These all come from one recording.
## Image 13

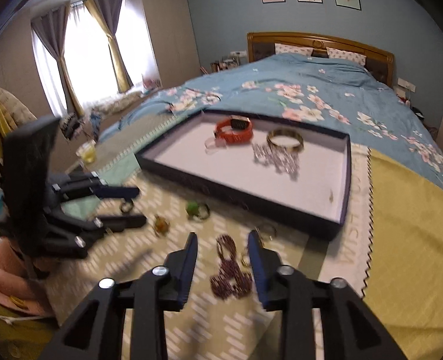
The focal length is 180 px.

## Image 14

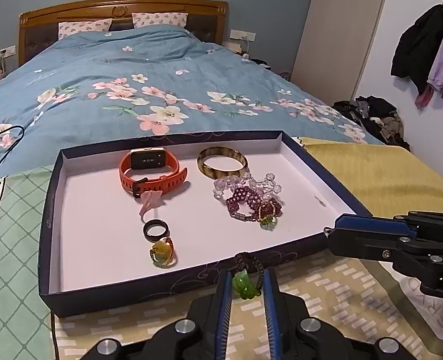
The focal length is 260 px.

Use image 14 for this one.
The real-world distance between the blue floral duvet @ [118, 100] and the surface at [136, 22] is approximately 157.0cm.
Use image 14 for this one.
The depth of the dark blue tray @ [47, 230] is 16.8cm.
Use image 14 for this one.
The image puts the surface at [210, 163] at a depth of 31.6cm.
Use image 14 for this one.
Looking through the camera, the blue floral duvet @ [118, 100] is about 57.1cm away.
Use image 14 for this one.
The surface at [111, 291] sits 14.1cm from the camera.
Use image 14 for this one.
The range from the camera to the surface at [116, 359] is 5.9cm.
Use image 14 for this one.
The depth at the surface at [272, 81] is 115.0cm.
